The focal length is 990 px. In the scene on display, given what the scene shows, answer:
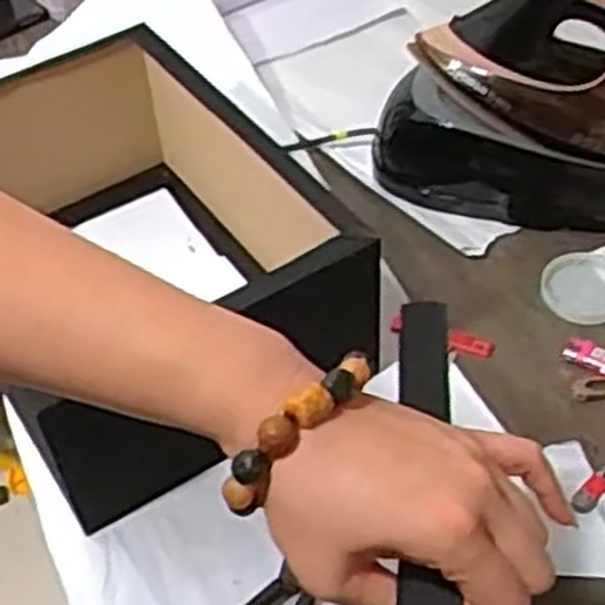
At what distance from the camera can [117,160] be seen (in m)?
1.018

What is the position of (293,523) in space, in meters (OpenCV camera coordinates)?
(-0.003, 0.083, 0.373)

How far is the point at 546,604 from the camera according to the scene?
0.636m

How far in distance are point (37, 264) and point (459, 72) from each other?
0.601 metres

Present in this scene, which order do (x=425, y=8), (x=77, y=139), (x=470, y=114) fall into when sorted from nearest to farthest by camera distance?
(x=470, y=114)
(x=77, y=139)
(x=425, y=8)

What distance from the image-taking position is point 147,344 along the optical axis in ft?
1.229

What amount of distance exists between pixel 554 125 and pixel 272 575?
47.1 centimetres

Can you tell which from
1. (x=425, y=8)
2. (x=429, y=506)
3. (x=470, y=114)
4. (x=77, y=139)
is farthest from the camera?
(x=425, y=8)

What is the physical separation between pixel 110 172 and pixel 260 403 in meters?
0.708

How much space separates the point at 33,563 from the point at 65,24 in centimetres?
85.0

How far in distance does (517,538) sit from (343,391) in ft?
0.286

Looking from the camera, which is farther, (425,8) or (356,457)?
(425,8)

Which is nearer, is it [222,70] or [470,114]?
[470,114]

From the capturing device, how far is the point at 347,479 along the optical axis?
36.9cm

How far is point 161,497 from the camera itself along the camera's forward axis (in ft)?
2.423

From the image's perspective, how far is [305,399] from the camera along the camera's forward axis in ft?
1.209

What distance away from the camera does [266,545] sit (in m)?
0.697

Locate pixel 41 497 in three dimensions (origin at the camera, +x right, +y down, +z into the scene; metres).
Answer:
(-0.197, 0.147, 0.741)

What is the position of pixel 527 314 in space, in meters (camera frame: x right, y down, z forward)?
(0.186, 0.010, 0.833)

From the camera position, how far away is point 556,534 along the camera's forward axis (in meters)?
0.691

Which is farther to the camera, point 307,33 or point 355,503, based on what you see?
point 307,33

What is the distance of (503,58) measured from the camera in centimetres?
86.4

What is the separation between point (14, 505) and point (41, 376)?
4.377 ft
